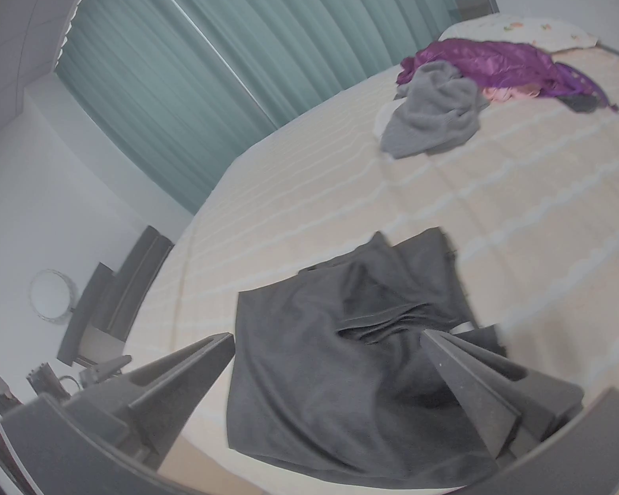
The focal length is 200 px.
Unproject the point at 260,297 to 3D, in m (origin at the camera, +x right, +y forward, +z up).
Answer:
(-0.073, 0.301, -0.075)

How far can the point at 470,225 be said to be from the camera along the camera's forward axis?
0.601ft

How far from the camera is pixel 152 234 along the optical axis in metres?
1.947

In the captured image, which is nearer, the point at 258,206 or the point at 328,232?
the point at 328,232

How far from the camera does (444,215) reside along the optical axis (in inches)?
8.27

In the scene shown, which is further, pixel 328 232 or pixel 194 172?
pixel 194 172

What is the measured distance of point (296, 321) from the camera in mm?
236

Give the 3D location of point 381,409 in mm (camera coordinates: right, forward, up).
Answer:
(56, 135, -132)

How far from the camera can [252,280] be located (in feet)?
1.196

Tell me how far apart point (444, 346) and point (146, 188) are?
2761 mm

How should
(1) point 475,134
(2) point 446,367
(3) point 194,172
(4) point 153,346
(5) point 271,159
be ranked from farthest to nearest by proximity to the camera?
(3) point 194,172 > (5) point 271,159 > (4) point 153,346 > (1) point 475,134 > (2) point 446,367

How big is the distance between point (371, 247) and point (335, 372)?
14.4cm

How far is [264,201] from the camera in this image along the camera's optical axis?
54.7cm

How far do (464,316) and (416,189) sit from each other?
18.5 cm

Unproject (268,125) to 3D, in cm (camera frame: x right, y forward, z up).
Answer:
(-33.7, 145.9, 96.9)

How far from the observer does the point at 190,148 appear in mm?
1670

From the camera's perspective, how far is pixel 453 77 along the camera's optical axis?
0.751 feet

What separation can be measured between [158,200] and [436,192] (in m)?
2.683

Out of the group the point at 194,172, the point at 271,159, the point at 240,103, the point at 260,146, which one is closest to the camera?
the point at 271,159

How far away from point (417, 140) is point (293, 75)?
137.0cm

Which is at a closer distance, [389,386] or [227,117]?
[389,386]

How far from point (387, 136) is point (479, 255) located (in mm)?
270

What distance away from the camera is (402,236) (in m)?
0.231
